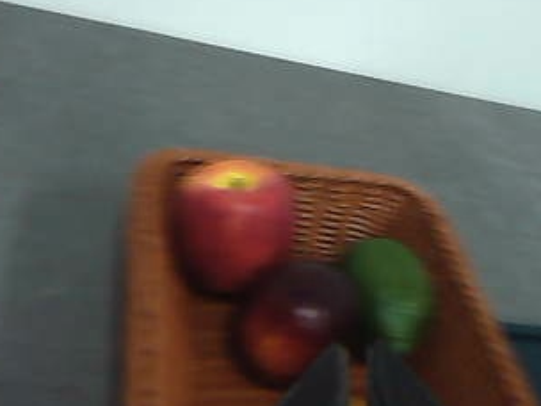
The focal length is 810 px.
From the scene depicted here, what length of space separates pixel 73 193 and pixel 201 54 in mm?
259

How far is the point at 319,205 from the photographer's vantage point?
0.516m

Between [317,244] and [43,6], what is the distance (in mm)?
374

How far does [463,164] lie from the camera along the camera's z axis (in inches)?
28.02

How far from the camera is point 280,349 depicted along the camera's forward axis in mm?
404

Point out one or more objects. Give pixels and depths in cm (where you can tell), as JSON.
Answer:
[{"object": "green fruit", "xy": [394, 289], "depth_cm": 43.8}, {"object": "red apple", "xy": [234, 219], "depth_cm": 43.6}, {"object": "wicker basket", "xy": [177, 369]}, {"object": "dark red fruit", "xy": [296, 319], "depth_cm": 40.1}]

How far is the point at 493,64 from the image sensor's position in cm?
82.2

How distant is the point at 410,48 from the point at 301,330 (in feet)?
1.551

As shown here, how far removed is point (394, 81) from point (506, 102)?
13.4 centimetres

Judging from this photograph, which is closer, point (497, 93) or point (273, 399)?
point (273, 399)

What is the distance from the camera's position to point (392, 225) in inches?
20.76

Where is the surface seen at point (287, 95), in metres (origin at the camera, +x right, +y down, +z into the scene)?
(0.015, -0.098, 0.734)

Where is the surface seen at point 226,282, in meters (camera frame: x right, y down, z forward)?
(-0.024, 0.044, 0.452)

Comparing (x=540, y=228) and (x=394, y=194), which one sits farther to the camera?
(x=540, y=228)

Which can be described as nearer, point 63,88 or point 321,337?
point 321,337

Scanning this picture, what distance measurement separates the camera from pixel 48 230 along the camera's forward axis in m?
0.501

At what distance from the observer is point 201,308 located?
46.2 centimetres

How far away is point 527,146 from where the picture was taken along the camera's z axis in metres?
0.775
